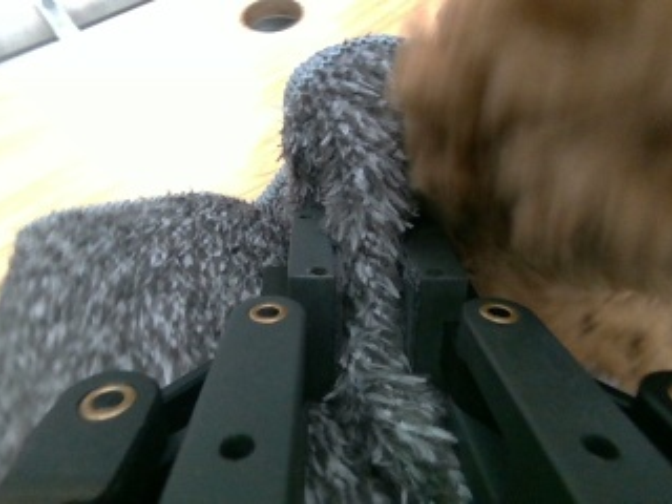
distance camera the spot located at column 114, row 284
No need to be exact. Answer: It's 106 mm away.
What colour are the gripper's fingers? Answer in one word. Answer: Black
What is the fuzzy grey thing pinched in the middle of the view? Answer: A fluffy grey cloth
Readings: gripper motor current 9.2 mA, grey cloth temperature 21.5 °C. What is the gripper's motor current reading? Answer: 9.2 mA
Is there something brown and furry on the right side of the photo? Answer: Yes, there is a blurry brown furry object on the right.
